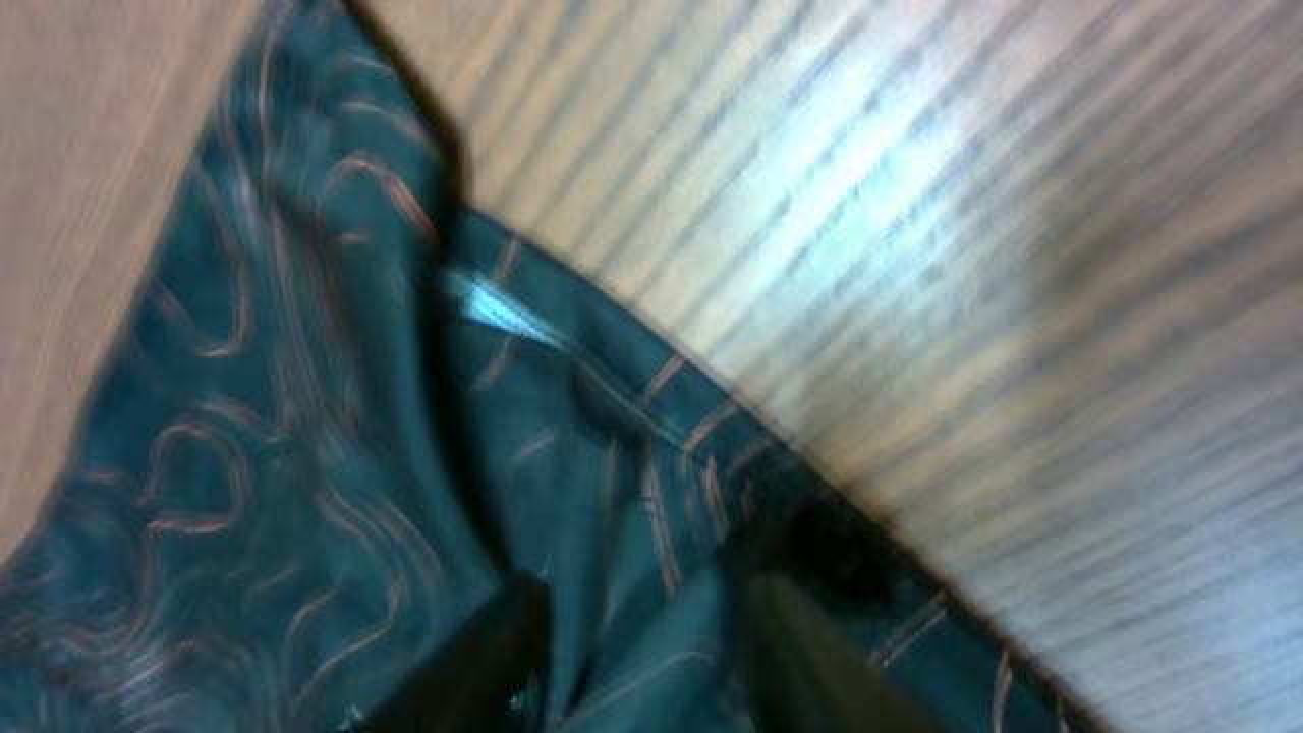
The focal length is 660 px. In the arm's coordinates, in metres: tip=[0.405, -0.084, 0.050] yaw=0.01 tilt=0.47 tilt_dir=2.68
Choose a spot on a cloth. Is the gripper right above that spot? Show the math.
Cloth: at (395, 424)
Spot straight below the gripper: (749, 474)
Offset right in the picture ≈ -0.098 m
Offset up in the picture ≈ -0.001 m
Picture right, in the arm's axes = (cos(yaw), sin(yaw)) = (cos(0.01), sin(0.01)) = (1.000, 0.010)
Picture up, in the arm's axes = (-sin(yaw), cos(yaw)) = (-0.010, 1.000)
Move = offset right * picture right + offset up * picture up = -0.098 * (1.000, 0.010) + (-0.001) * (-0.010, 1.000) = (-0.098, -0.002) m
Target = tip + move = (0.405, -0.084) + (-0.098, -0.002) = (0.307, -0.086) m
Distance to move = sqrt((-0.098)^2 + (-0.002)^2) = 0.098 m
Lined up (within 0.02 m)? 0.098 >= 0.02, so no
